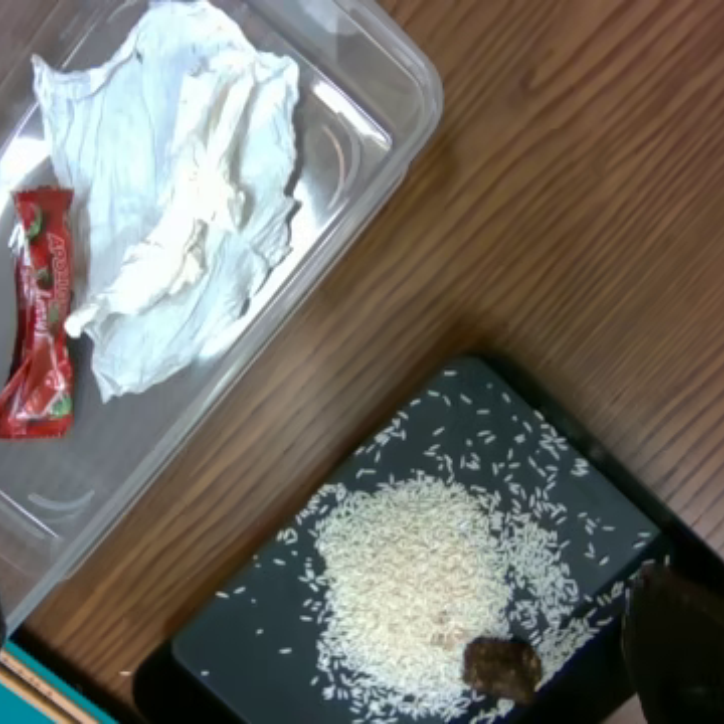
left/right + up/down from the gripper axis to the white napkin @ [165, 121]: It's 7.4 centimetres left and 4.4 centimetres up.
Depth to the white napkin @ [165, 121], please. Somewhere near 32.5 centimetres.
